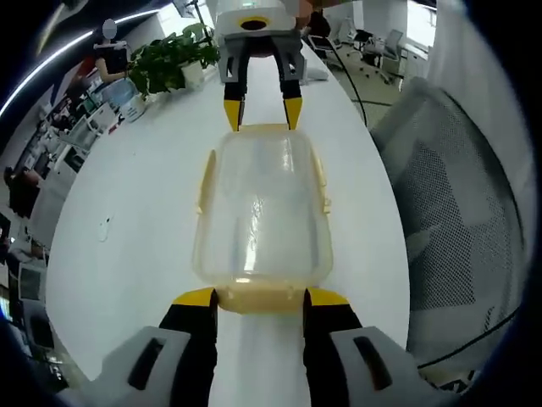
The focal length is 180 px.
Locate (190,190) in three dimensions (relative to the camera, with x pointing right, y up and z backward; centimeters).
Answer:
(-14.0, 2.7, -30.1)

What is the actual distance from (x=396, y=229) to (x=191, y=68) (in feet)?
2.404

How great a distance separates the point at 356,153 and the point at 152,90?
2.513 ft

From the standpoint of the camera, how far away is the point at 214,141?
35.5 centimetres

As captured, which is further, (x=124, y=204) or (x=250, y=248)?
(x=124, y=204)

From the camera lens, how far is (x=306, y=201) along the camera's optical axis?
0.200m

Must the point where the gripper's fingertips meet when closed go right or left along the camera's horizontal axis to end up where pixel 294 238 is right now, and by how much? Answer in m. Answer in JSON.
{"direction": "right", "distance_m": 0.030}

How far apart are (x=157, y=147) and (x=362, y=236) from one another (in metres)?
0.503

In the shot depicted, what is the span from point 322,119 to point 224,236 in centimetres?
31.6

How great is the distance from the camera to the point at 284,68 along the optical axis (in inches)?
6.20

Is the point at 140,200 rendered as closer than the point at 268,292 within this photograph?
No

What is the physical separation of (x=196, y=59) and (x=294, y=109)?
0.575 meters

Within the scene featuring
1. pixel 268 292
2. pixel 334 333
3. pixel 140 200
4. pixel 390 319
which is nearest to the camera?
pixel 334 333

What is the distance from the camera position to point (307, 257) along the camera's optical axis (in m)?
0.177

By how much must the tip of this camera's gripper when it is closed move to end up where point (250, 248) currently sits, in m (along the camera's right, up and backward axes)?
(-0.016, 0.005, -0.060)

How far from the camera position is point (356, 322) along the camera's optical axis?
6.4 cm

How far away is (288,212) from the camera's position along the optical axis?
197 millimetres

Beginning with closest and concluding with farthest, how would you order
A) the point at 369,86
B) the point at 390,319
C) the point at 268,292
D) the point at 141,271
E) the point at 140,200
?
the point at 268,292 → the point at 390,319 → the point at 141,271 → the point at 140,200 → the point at 369,86

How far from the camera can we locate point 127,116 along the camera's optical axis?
0.523m

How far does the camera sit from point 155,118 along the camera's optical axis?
1.642ft

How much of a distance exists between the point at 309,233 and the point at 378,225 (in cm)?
11.8

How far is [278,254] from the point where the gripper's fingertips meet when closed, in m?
0.057

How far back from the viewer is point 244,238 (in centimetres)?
18.9

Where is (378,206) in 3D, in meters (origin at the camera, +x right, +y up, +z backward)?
(0.167, -0.002, -0.234)

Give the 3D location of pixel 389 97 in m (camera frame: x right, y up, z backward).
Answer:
(1.648, 1.459, -1.691)

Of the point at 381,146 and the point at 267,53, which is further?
the point at 381,146

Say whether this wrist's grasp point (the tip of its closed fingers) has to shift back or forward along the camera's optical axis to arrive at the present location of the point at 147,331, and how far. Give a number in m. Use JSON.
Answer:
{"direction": "back", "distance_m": 0.077}
